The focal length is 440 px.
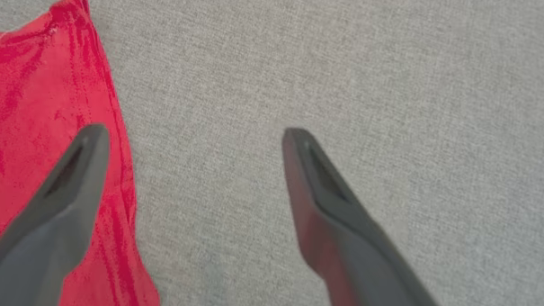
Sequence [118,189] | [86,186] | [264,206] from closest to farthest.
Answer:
[86,186] < [118,189] < [264,206]

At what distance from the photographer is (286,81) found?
0.27 metres

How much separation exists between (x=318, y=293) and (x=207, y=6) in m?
0.17

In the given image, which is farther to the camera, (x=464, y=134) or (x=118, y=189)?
(x=464, y=134)

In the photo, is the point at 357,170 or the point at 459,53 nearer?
the point at 357,170

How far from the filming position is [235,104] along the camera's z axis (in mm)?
254

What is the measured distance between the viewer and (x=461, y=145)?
0.934 feet

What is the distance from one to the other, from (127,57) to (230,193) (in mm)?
98

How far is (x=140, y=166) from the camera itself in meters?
0.23

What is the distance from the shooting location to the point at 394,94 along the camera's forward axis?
0.920 feet

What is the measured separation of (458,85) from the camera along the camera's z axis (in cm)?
29.4

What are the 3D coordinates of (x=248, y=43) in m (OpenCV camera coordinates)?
(-0.013, -0.065, 0.265)

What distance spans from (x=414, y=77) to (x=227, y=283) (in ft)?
0.54

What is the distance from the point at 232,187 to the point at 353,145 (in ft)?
0.24

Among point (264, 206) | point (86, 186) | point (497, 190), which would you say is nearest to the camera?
point (86, 186)

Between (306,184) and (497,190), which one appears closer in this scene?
(306,184)

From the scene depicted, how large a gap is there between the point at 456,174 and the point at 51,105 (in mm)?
231

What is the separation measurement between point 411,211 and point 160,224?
137 mm

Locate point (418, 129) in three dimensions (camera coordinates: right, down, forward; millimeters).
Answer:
(83, -15, 279)

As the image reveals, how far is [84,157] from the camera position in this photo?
0.09 metres

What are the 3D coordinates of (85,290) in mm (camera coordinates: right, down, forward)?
(-91, 68, 214)

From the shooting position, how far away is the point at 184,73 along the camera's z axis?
251mm

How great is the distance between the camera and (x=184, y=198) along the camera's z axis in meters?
0.24
